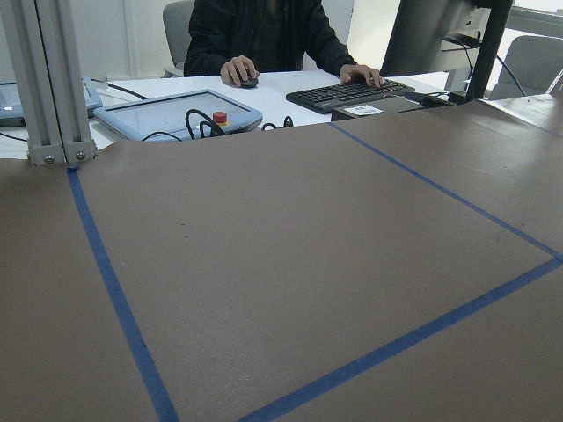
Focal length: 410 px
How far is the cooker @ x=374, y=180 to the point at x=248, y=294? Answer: I can't see the cooker here.
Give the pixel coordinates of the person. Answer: x=264, y=35
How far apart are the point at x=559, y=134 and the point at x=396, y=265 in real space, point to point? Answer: 58.3 centimetres
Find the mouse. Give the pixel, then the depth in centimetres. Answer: x=249, y=83, 111.0 centimetres
